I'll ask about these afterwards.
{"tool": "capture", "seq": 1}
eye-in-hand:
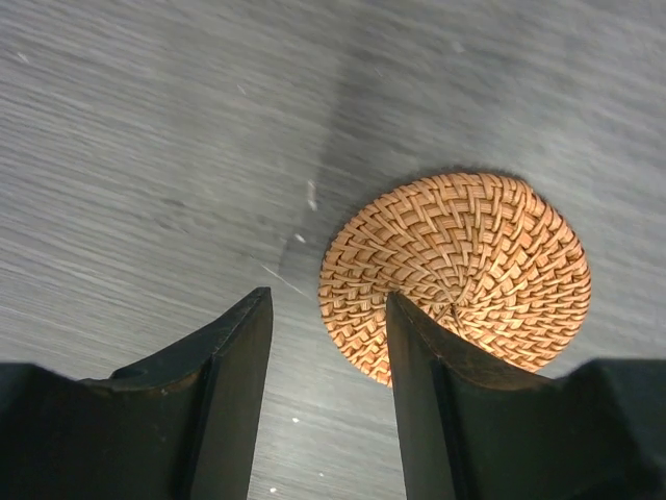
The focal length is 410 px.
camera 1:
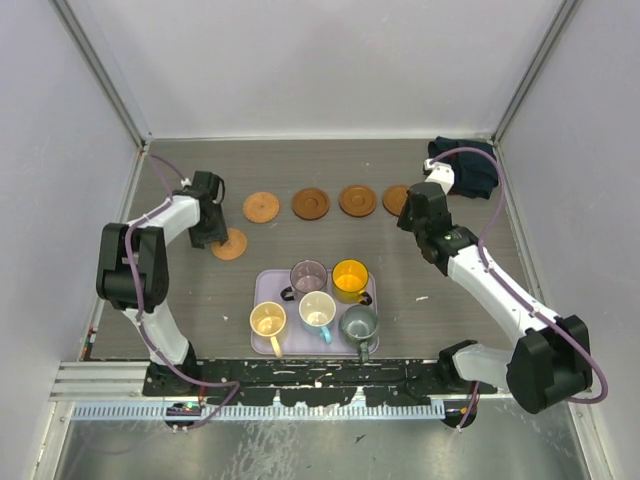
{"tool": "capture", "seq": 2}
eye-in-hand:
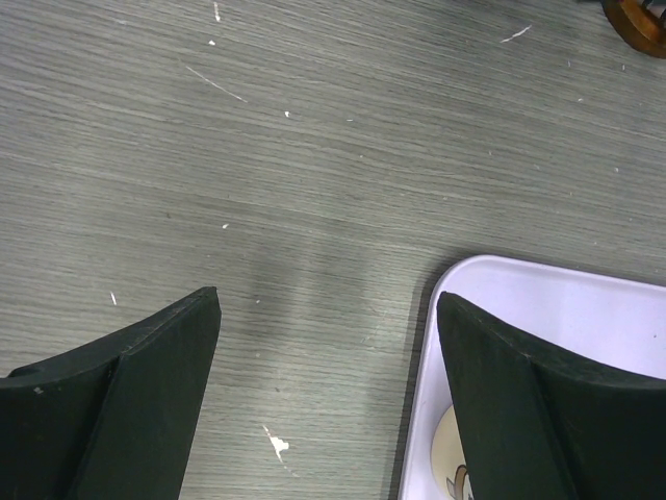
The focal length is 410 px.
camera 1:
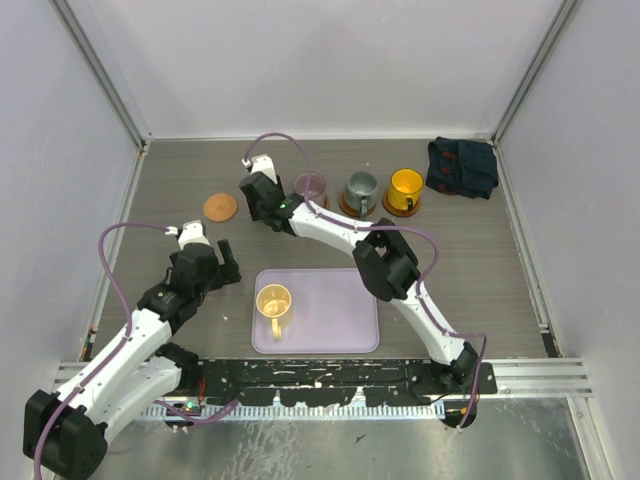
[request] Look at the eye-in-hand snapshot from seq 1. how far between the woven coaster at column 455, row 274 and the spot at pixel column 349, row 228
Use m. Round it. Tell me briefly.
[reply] Looks like 0.04 m.
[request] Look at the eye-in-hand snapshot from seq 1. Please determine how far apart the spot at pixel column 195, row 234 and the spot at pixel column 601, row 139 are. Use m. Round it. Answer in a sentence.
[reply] I'd say 0.14 m.
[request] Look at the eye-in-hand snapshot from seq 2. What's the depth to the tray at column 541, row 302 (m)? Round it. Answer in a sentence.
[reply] I'd say 0.26 m.
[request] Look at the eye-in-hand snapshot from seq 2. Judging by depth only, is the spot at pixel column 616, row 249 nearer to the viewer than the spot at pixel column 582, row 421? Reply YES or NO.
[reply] NO.
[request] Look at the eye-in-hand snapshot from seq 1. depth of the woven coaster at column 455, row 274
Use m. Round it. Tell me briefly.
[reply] 0.14 m from the camera.
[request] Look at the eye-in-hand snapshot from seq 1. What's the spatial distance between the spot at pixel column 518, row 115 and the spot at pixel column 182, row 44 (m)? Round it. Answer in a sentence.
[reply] That's roughly 0.10 m.
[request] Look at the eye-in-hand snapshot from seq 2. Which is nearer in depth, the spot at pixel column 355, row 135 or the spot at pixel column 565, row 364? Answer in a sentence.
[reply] The spot at pixel column 565, row 364 is closer.
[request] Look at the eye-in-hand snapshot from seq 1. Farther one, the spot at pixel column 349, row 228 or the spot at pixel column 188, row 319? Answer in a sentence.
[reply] The spot at pixel column 188, row 319 is further away.
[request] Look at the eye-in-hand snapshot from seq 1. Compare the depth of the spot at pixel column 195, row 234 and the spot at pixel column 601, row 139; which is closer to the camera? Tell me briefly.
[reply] Looks like the spot at pixel column 601, row 139.
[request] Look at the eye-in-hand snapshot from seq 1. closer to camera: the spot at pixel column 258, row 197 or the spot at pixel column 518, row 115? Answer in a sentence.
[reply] The spot at pixel column 518, row 115 is closer to the camera.
